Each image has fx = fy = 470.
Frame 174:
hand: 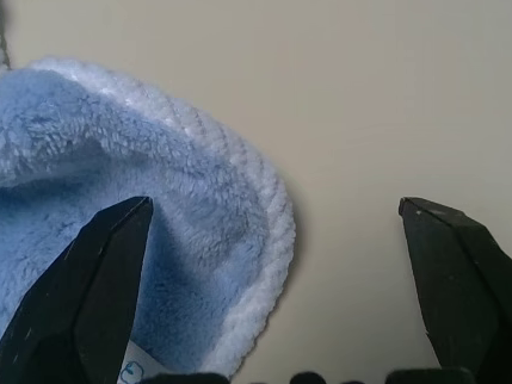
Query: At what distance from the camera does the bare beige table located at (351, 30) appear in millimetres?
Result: 166 millimetres
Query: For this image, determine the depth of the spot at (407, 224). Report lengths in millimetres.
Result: 127 millimetres
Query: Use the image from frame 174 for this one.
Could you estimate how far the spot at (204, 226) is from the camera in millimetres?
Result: 140 millimetres
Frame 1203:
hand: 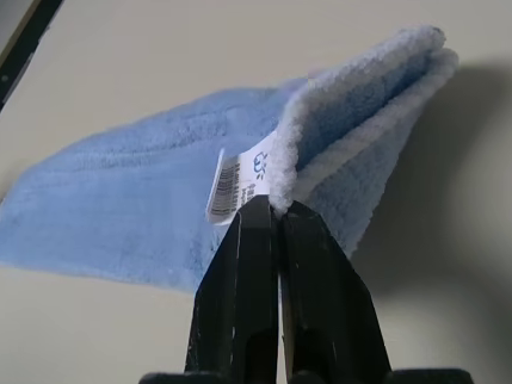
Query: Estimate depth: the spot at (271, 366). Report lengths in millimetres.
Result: 82 millimetres
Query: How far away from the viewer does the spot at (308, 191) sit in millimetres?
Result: 135 millimetres
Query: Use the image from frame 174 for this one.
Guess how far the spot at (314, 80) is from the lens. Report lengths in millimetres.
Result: 159 millimetres
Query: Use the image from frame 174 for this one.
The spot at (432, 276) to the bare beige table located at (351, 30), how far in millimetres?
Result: 95 millimetres
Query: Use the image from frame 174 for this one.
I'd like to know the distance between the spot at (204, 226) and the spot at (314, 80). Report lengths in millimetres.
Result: 62 millimetres
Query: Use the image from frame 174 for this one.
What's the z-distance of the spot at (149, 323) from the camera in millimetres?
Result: 139 millimetres
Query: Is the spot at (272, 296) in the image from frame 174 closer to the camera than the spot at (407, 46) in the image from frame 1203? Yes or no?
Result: Yes
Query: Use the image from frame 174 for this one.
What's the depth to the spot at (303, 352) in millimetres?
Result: 133 millimetres
